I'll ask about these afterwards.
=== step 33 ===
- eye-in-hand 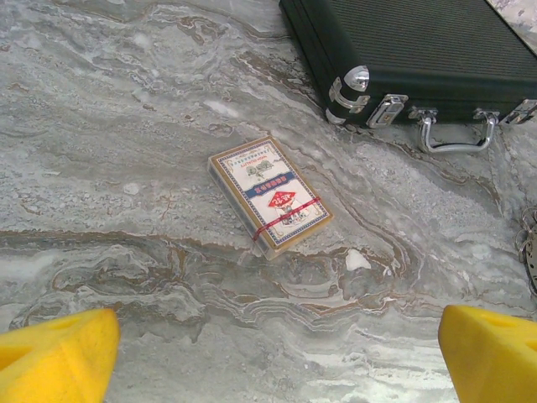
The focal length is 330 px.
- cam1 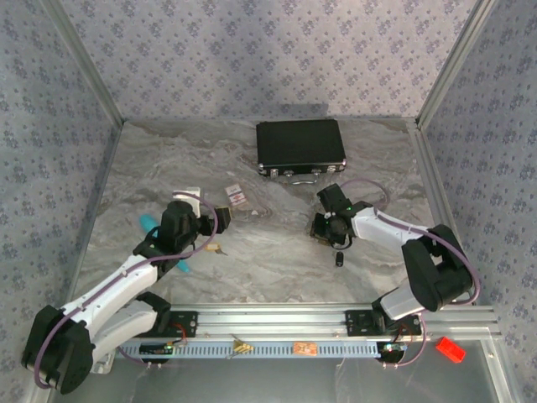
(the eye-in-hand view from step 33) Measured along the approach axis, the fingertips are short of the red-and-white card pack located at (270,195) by 0.156 metres.
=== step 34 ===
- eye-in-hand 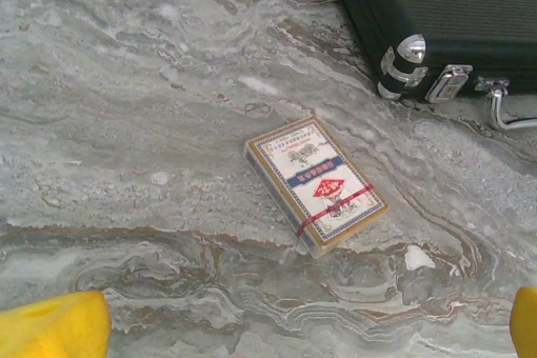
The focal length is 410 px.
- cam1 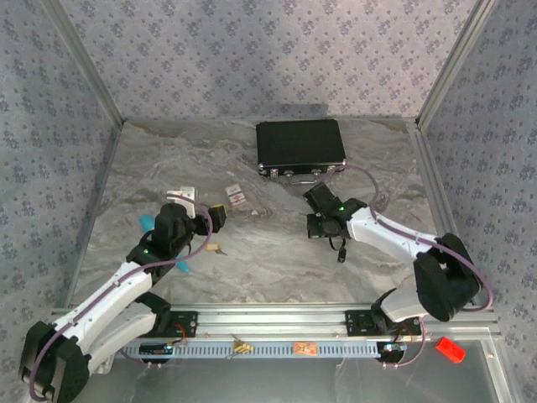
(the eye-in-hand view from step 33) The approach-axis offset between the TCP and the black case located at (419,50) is 0.292 metres.
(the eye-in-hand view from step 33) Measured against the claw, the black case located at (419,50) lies right.
